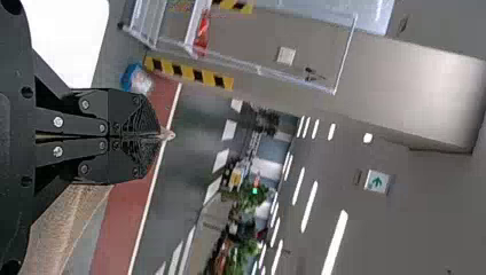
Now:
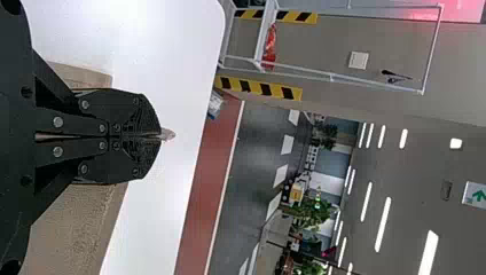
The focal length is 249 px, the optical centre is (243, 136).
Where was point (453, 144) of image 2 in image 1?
[365, 139]
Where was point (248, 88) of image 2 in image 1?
[180, 73]
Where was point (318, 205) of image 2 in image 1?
[255, 190]
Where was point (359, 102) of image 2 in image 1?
[283, 96]
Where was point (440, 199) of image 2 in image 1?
[352, 184]
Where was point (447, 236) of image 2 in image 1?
[354, 216]
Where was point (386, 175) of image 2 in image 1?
[316, 163]
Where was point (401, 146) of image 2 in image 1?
[329, 137]
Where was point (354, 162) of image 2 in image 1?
[292, 149]
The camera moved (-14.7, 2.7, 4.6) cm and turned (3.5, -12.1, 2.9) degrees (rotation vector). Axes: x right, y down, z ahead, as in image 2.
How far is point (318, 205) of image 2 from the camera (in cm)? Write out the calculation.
Match in image 1: (255, 190)
Lens distortion: small
With the camera's turn undone = (255, 190) rotated by (-3.5, 12.1, -2.9) degrees = (313, 206)
Parallax in x = 313 − 318 = -5 px, too small to triangulate
Depth by eye ≈ 896.6 cm
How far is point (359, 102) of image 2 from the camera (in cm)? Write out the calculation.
Match in image 1: (283, 96)
Lens distortion: small
With the camera's turn undone = (283, 96) rotated by (-3.5, 12.1, -2.9) degrees = (337, 106)
Parallax in x = 337 − 359 = -22 px
Pixels from centre = 337 − 243 = 94 px
Depth = (focal length × move right − pixels from centre × move ahead) / parallax = (249 × (-14.7) − 94 × 4.6) / (-22) = (-3660.3 − 432.4) / (-22) = -4092.7 / (-22) = 186.0 cm
